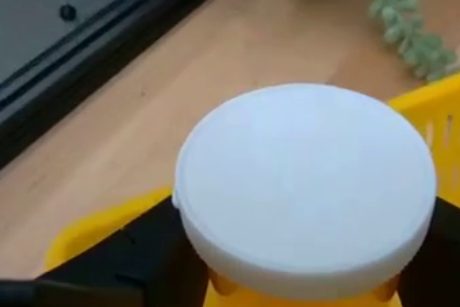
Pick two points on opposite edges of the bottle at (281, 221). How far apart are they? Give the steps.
True size ≈ 3.7 cm
Edges: (183, 221), (429, 221)
Size in pixels = 429 - 183 = 246 px
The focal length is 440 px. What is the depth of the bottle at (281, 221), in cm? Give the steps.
Distance from the camera = focal length * true size / size in pixels = 440 * 3.7 / 246 = 6.6 cm
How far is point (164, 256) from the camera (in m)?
0.066
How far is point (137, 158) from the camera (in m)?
0.191
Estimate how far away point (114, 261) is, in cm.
6.5
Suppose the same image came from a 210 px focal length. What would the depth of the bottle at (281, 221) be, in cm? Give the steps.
Distance from the camera = focal length * true size / size in pixels = 210 * 3.7 / 246 = 3.2 cm
